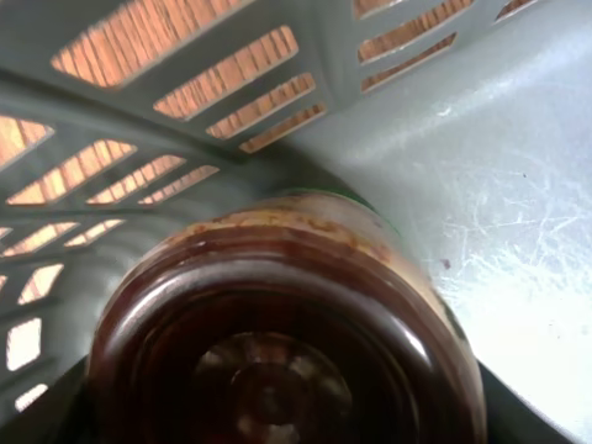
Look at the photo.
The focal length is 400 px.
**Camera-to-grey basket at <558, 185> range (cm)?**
13.1 cm

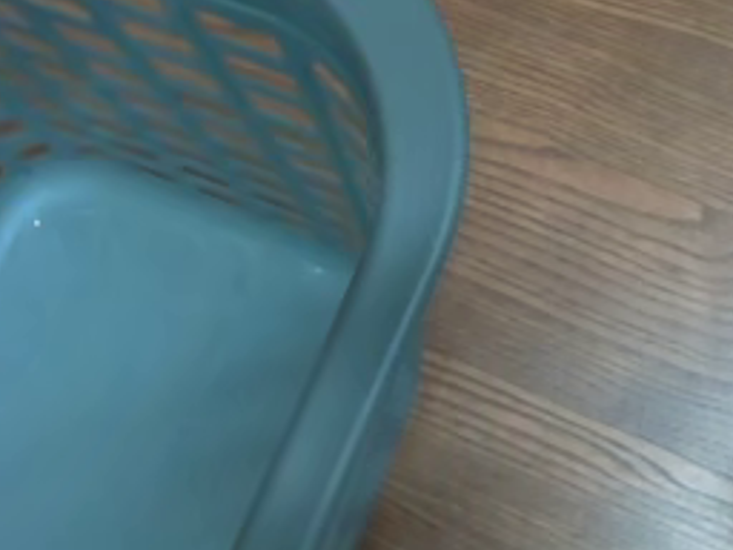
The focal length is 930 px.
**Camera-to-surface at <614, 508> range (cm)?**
43.4 cm

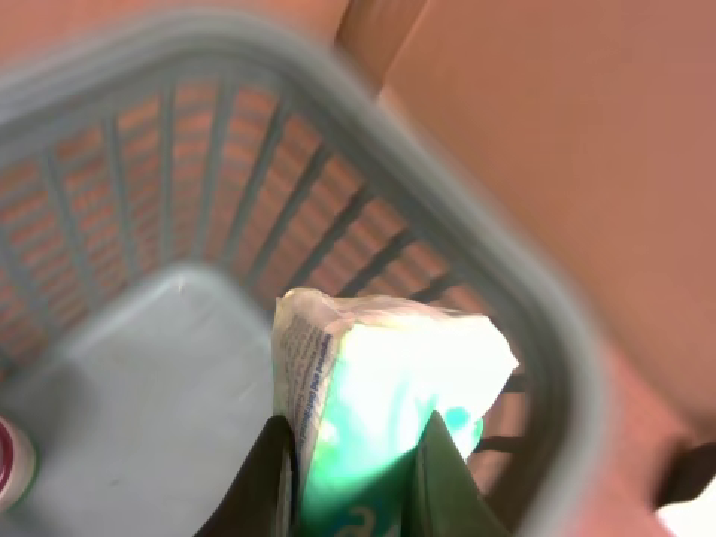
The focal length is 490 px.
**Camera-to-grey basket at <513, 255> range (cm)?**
25.6 cm

